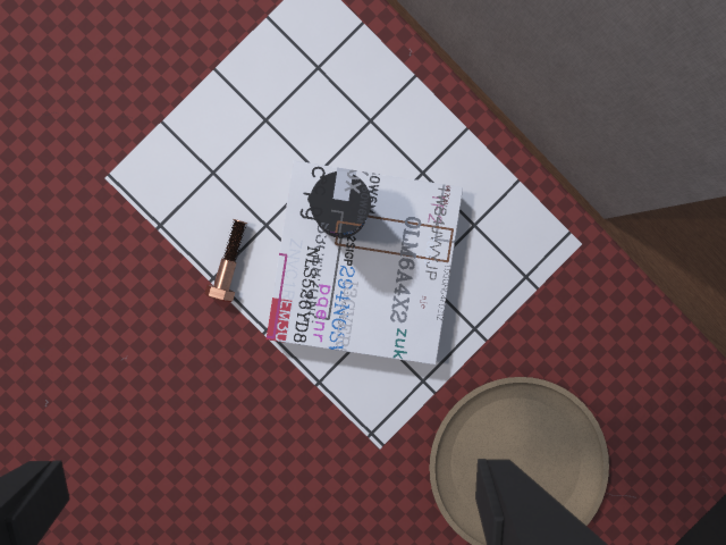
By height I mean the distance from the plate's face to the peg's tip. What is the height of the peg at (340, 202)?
6.3 cm
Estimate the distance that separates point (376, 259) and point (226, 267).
11.0 cm
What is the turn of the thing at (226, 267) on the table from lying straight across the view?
74°
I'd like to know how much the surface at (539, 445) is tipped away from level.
0°
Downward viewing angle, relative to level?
88°
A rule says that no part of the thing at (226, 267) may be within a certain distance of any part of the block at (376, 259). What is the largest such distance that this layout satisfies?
2.8 cm
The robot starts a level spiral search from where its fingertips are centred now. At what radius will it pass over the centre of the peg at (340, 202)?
8.1 cm
